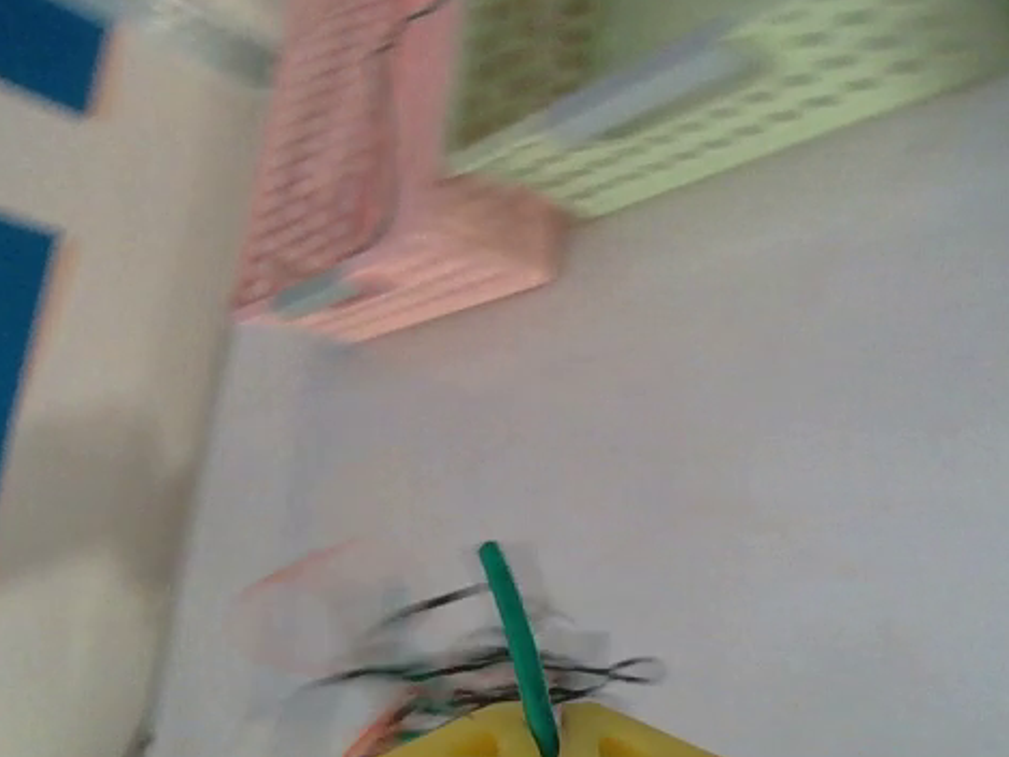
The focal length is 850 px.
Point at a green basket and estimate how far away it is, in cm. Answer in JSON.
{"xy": [618, 84], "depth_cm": 27.4}
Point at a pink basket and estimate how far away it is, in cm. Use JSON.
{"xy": [356, 198], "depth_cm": 55.4}
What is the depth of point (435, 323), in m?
0.48
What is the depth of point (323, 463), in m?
0.55
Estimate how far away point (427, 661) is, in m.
0.42
